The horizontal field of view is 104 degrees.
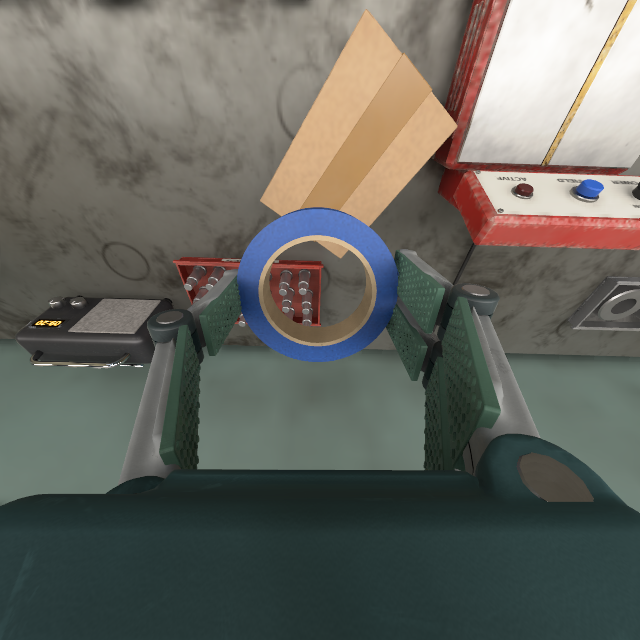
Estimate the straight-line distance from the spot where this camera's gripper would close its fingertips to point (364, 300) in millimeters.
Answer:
42

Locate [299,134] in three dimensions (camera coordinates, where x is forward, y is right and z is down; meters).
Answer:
(0.303, -0.025, -0.225)

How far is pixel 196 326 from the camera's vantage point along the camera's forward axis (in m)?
0.14

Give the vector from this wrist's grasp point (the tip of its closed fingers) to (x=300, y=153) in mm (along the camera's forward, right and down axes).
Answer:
(141, -23, -195)

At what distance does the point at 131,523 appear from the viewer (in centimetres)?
3.5

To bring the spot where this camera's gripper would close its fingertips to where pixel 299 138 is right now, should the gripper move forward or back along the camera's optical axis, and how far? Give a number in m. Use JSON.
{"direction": "forward", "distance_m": 0.131}

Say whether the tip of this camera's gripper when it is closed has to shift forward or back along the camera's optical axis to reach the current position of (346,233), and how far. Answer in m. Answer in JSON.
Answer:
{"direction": "back", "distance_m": 0.019}

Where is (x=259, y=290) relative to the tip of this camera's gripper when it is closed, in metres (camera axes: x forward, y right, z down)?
(-0.003, -0.040, -0.005)

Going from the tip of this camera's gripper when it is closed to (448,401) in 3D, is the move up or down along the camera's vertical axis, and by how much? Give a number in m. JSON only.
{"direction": "down", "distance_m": 0.045}

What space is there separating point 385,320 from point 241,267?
0.11 metres

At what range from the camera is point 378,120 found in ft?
0.96

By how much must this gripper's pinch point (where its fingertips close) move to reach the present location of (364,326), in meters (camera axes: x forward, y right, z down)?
(0.010, 0.035, 0.021)

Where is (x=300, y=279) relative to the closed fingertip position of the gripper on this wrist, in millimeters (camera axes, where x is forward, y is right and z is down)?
(343, -39, -68)

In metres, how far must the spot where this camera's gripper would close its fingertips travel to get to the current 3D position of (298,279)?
0.40

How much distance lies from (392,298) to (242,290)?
0.343 feet

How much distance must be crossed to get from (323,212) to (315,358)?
107 millimetres

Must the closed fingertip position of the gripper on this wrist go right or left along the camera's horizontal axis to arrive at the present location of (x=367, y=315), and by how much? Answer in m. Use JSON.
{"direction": "right", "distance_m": 0.036}

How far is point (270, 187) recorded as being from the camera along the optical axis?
343 mm

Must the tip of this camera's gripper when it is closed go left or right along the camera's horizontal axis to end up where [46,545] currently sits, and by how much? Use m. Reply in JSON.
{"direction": "left", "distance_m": 0.035}

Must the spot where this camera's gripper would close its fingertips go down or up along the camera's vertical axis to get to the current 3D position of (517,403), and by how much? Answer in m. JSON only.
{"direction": "down", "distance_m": 0.038}
